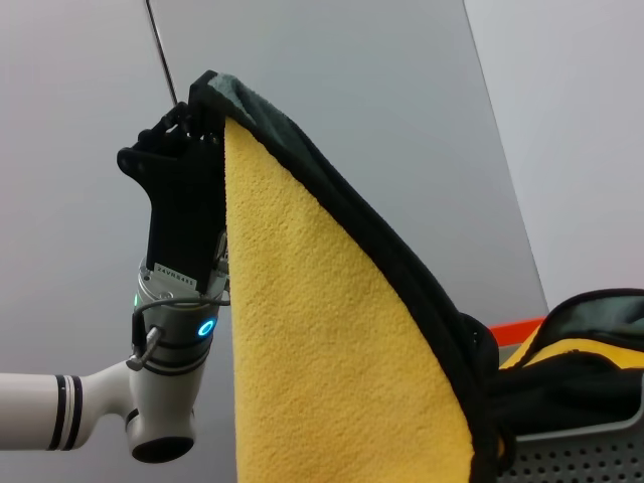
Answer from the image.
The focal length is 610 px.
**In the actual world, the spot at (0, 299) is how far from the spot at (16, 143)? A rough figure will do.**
7 inches

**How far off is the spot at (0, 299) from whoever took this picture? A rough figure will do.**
The camera is 27 inches from the spot at (0, 299).

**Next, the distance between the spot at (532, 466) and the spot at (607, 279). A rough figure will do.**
Looks like 13 inches.

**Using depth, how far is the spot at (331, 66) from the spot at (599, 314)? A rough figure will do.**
~17 inches

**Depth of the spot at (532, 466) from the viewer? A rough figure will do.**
That's 17 inches.

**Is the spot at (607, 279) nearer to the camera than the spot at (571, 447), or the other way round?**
That would be the spot at (571, 447).

